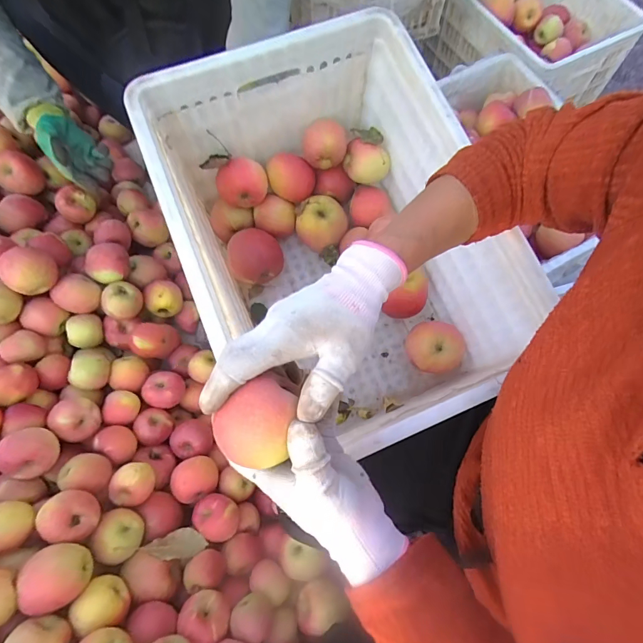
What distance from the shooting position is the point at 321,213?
24.95 inches

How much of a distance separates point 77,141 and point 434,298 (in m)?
0.71

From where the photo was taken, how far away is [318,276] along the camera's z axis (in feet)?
2.23

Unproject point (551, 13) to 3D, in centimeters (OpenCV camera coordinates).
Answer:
(68.3, -91.0, 114.0)

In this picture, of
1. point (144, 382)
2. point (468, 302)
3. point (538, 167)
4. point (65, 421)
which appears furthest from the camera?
point (144, 382)

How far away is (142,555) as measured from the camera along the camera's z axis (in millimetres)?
646

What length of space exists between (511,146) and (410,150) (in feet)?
0.81

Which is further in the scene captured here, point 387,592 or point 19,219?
point 19,219

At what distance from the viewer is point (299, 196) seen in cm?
65.1

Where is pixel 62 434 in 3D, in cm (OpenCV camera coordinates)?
(-46.7, 20.6, 70.4)

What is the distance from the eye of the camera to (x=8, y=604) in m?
0.53

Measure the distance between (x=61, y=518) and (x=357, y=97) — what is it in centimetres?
79.3

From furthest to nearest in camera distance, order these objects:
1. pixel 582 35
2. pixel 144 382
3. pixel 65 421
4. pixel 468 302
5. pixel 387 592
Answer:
pixel 582 35 > pixel 144 382 > pixel 65 421 > pixel 468 302 > pixel 387 592

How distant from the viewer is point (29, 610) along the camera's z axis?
0.54m

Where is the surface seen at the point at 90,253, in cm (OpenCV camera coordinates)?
(-48.3, -14.0, 83.1)

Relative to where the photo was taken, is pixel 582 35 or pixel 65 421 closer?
pixel 65 421

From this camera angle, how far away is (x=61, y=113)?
75.7 centimetres

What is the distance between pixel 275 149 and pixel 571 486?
59.0cm

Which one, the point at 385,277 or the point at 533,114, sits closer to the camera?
the point at 385,277

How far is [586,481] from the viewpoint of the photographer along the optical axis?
195 millimetres

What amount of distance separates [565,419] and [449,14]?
1.27m

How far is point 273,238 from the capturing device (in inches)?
25.31

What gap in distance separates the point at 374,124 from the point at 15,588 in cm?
86.0
